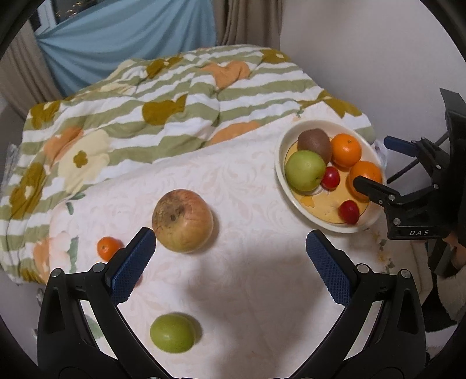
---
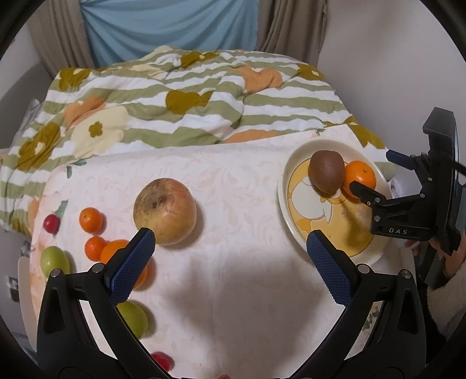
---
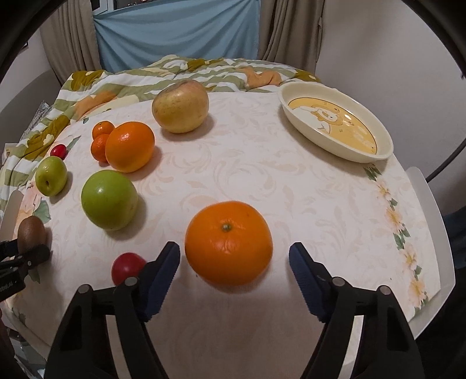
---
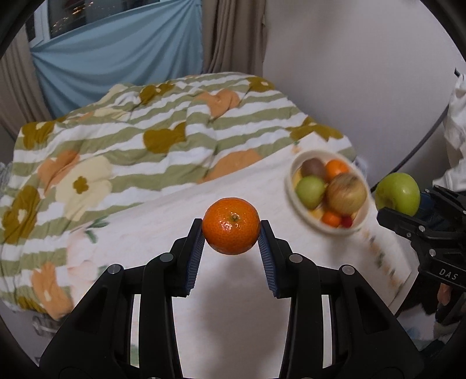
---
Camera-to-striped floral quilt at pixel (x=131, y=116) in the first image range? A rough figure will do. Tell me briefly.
Looks like 56 cm.

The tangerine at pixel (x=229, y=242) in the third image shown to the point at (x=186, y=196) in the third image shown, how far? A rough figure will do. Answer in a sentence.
I'd say 8 cm.

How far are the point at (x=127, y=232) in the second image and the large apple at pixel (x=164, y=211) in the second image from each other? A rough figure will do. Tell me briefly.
About 10 cm apart.

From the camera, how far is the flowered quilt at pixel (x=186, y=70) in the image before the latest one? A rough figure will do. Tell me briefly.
82 cm, roughly.

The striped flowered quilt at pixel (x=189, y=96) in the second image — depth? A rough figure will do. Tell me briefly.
Maybe 59 cm.

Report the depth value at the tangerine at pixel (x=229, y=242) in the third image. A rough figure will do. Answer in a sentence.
The tangerine at pixel (x=229, y=242) in the third image sits about 10 cm away.

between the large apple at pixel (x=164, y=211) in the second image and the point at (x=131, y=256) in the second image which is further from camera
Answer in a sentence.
I'd go with the large apple at pixel (x=164, y=211) in the second image.

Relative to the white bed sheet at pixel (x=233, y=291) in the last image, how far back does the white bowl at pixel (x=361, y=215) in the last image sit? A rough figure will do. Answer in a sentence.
It's 6 cm deeper.

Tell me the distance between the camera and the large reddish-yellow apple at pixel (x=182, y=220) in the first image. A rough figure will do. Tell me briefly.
About 17 cm from the camera.

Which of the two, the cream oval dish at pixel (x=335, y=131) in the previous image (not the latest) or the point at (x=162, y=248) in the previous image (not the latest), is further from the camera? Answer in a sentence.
That would be the cream oval dish at pixel (x=335, y=131) in the previous image (not the latest).

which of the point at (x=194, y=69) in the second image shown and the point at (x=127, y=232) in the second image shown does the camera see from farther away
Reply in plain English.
The point at (x=194, y=69) in the second image shown, by depth.

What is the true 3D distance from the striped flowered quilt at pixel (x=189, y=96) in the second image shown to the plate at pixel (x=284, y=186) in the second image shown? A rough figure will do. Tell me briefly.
roughly 53 cm

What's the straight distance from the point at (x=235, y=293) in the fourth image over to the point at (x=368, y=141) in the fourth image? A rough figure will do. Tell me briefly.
Somewhere around 87 cm.

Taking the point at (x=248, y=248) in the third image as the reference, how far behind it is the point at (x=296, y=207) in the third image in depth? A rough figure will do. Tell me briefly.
Roughly 6 cm.

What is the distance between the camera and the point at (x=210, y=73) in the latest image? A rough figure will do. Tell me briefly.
About 122 cm.

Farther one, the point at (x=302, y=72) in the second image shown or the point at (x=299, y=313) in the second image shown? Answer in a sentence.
My answer is the point at (x=302, y=72) in the second image shown.

